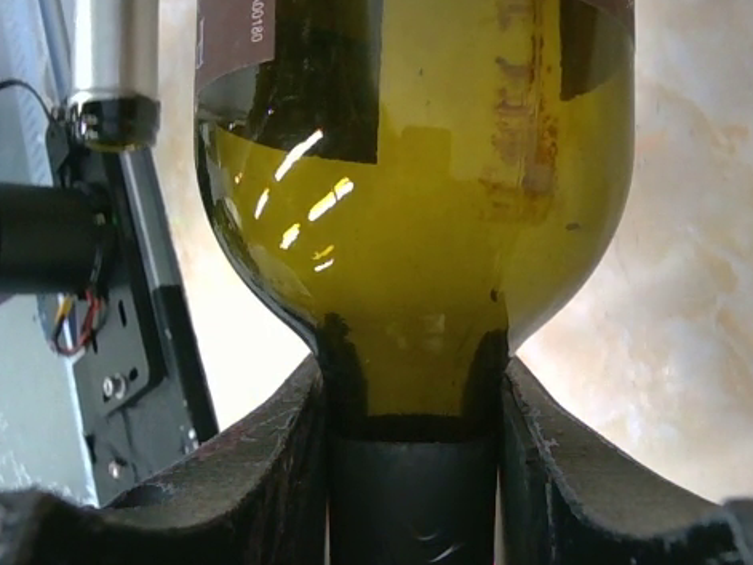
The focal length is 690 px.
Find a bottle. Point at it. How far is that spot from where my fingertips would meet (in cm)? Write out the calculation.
Where the fingertips would meet: pixel (420, 359), depth ≈ 14.9 cm
Bottle: pixel (416, 23), depth ≈ 8.9 cm
Forward = object depth − fingertip depth = 8.9 − 14.9 = -6.0 cm
Right of the fingertips ≈ 0.1 cm
Down from the fingertips ≈ -5.2 cm
Straight-line distance = √(forward² + right² + down²) = √((-6.0)² + 0.1² + (-5.2)²) = 7.9 cm
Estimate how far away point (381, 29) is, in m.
0.089
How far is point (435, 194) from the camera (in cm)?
9.1
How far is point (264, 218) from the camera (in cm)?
9.8
